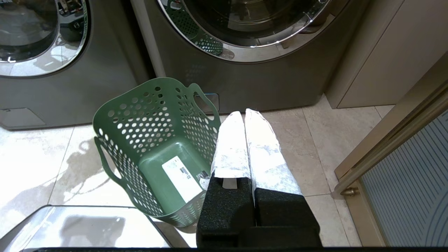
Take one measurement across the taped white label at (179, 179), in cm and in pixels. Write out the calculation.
True size ≈ 6.9 cm
Edge pixels: (173, 184), (189, 173)
Apparent size = √((189 - 173)² + (184 - 173)²) = 19 px
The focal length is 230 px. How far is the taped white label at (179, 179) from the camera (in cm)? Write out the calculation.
Depth = focal length · true size / apparent size = 230 · 6.9 / 19 = 83.5 cm
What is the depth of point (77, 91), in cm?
77.9
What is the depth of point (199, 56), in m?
0.706
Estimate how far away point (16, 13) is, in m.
0.570
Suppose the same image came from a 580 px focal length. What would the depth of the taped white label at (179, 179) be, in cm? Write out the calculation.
Depth = focal length · true size / apparent size = 580 · 6.9 / 19 = 210.6 cm
